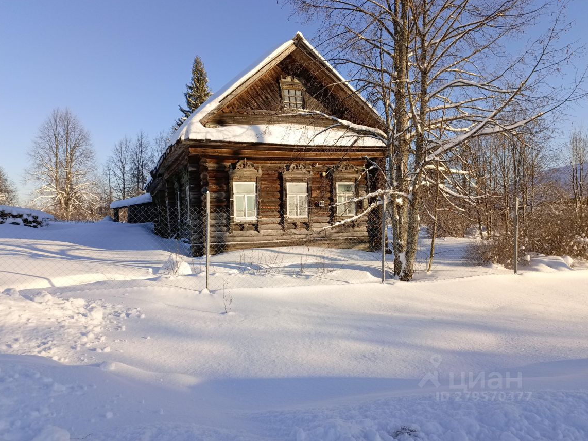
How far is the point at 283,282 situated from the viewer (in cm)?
711

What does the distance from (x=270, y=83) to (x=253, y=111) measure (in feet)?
4.67

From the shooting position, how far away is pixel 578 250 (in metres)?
11.4

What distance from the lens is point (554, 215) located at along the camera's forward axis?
11849 mm

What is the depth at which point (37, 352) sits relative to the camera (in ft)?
11.3

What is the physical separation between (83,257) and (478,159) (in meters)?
11.4

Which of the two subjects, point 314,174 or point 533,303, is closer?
point 533,303

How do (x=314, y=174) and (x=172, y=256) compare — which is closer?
(x=172, y=256)

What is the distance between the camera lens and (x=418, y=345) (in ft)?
14.1

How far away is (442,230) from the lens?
19.6 metres

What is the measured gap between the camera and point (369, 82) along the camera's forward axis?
8230 mm

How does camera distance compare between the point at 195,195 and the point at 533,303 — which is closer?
the point at 533,303

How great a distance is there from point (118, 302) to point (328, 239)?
8587 mm

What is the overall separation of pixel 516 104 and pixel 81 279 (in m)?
10.1

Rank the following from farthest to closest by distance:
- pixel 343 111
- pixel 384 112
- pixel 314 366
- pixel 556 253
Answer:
pixel 343 111, pixel 556 253, pixel 384 112, pixel 314 366

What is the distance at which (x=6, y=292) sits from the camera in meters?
5.21

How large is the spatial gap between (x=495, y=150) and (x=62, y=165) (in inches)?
1566

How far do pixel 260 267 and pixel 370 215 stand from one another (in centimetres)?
654

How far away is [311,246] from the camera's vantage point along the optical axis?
41.9 ft

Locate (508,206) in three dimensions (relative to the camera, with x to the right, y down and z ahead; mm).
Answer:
(6198, -402, 10114)

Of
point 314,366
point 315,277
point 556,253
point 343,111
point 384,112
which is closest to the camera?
point 314,366

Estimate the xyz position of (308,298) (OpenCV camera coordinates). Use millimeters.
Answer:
(250, 1342, 6006)

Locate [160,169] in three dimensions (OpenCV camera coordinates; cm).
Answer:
(-607, -232, 1592)
